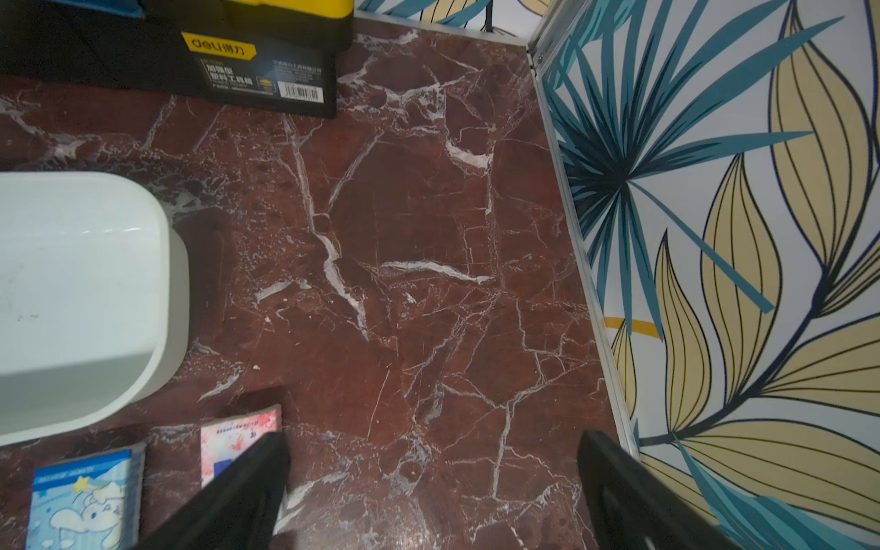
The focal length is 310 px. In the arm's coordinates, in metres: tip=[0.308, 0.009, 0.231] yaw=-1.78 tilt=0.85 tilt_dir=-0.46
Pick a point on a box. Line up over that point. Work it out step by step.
Box: pixel (161, 267)
Spot straight below the gripper: (371, 409)
Error right in the picture: about -0.162 m
Error up in the picture: about 0.091 m
Picture right, in the arm's axes = (cos(yaw), sin(yaw)) = (cos(-1.78), sin(-1.78)) = (-0.208, -0.978)
Picture up, in the arm's axes = (-sin(yaw), cos(yaw)) = (0.978, -0.208)
Move = error right * picture right + error up * picture up = -0.162 * (-0.208, -0.978) + 0.091 * (0.978, -0.208) = (0.123, 0.140) m
Target = tip + move = (0.308, 0.009) + (0.123, 0.140) = (0.431, 0.149) m
Distance to move = sqrt(0.123^2 + 0.140^2) = 0.186 m
Already lined up (within 0.02 m)? 0.186 >= 0.02, so no
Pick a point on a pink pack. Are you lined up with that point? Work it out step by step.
Pink pack: pixel (234, 441)
Spot straight below the gripper: (371, 409)
Error right in the picture: about -0.104 m
Error up in the picture: about -0.020 m
Picture right, in the arm's axes = (cos(yaw), sin(yaw)) = (cos(-1.78), sin(-1.78)) = (-0.208, -0.978)
Picture up, in the arm's axes = (-sin(yaw), cos(yaw)) = (0.978, -0.208)
Move = error right * picture right + error up * picture up = -0.104 * (-0.208, -0.978) + (-0.020) * (0.978, -0.208) = (0.002, 0.106) m
Target = tip + move = (0.308, 0.009) + (0.002, 0.106) = (0.310, 0.115) m
Distance to move = sqrt(0.002^2 + 0.106^2) = 0.106 m
Lined up (within 0.02 m)? 0.106 >= 0.02, so no
